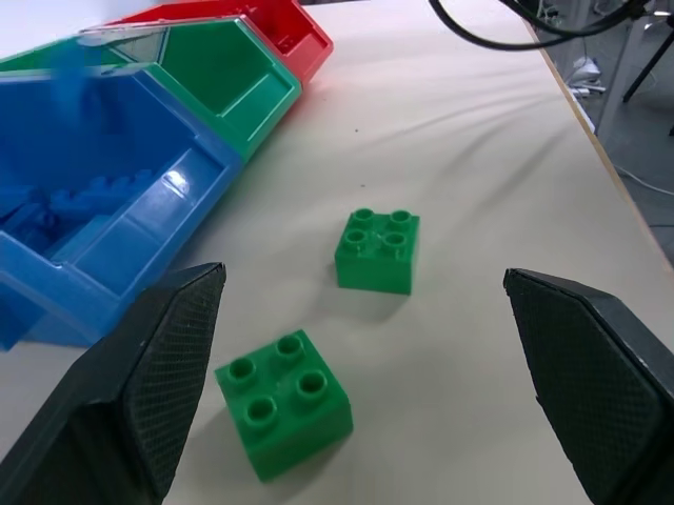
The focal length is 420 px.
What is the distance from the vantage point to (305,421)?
11.4 cm

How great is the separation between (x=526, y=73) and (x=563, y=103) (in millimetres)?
73

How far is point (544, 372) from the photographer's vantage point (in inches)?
3.35

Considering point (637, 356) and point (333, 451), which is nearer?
point (637, 356)

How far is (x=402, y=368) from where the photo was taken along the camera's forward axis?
146 mm

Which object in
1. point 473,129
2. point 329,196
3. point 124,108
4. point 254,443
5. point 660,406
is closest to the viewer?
point 660,406

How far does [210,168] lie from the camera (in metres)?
0.20

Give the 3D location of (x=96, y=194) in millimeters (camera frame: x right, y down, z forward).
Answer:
(-131, -33, 226)

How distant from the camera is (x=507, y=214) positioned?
8.15 inches

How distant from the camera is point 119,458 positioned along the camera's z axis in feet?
0.20

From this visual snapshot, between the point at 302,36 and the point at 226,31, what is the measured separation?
4.55 inches

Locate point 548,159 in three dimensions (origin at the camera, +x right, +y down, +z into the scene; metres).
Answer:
(0.127, -0.056, 0.245)

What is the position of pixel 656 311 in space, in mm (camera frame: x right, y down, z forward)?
(119, 22, 151)

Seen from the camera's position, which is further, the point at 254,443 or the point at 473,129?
the point at 473,129

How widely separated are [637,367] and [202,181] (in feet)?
0.59

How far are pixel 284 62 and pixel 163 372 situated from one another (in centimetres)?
29.2

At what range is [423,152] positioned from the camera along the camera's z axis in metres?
0.27

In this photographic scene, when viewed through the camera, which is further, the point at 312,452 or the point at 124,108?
the point at 124,108

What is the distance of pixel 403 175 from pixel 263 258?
0.10 m

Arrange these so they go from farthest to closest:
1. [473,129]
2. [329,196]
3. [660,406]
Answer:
[473,129] > [329,196] > [660,406]

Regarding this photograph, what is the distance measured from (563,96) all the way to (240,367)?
0.32 metres

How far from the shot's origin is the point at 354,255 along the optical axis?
0.554 ft

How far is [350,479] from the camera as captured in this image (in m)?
0.12
